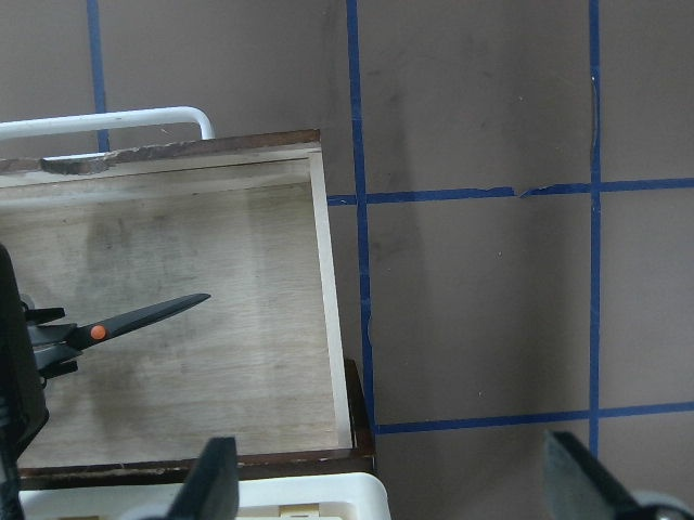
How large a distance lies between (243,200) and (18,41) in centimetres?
28.3

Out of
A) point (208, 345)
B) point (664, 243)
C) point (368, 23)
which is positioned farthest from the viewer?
point (664, 243)

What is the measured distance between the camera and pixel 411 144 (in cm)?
48.7

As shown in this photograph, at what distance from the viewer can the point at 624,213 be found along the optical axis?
506 mm

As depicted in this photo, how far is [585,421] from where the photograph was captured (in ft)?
1.735

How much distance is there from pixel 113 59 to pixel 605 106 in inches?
18.58

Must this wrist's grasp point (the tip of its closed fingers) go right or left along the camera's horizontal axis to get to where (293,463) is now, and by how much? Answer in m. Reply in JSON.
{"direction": "left", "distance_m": 0.045}

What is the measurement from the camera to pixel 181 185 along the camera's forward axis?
1.179 ft

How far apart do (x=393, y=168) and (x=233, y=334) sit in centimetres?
22.3

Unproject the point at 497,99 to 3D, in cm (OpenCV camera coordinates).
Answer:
(14.3, -15.7, 48.6)

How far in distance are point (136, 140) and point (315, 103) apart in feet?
0.565

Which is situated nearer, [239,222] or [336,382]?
[336,382]

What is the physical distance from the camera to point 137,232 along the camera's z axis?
38.0 centimetres

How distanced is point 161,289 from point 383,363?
0.234 metres

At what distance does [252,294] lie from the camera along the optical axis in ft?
1.252

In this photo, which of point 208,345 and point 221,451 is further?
point 208,345

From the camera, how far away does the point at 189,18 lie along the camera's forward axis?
1.524 feet

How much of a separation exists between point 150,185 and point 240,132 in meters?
0.152

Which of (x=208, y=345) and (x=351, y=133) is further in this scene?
(x=351, y=133)

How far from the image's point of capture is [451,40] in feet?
1.567

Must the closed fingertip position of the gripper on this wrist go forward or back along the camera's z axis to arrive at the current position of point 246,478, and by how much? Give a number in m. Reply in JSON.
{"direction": "forward", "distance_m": 0.131}

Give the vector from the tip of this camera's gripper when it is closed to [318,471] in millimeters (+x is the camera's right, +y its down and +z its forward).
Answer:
(-30, 66, 136)

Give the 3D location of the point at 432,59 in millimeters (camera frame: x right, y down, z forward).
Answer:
(79, -193, 479)

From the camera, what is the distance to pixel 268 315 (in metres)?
0.382

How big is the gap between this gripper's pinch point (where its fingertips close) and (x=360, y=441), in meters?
0.171

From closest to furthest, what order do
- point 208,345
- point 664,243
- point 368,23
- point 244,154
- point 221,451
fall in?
point 221,451 → point 244,154 → point 208,345 → point 368,23 → point 664,243

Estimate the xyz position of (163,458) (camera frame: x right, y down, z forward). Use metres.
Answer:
(-0.138, 0.147, 0.375)
